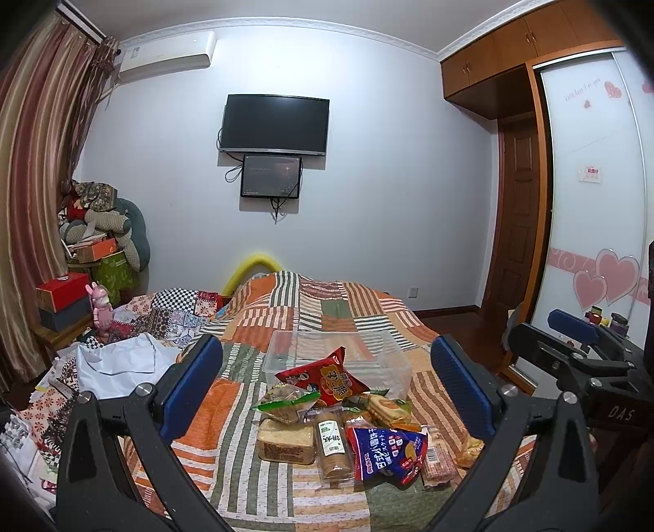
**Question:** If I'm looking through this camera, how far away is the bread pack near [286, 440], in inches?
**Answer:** 10.4 in or so.

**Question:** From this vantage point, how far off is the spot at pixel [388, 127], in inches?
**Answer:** Approximately 67.3 in.

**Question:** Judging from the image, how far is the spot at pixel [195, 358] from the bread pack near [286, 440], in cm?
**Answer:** Just about 25.9 cm.

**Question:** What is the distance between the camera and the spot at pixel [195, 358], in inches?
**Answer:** The depth is 3.5 in.

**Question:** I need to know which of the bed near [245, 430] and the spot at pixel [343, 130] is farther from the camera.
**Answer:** Probably the spot at pixel [343, 130].

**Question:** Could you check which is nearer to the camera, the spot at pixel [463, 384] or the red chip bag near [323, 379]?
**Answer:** The spot at pixel [463, 384] is in front.

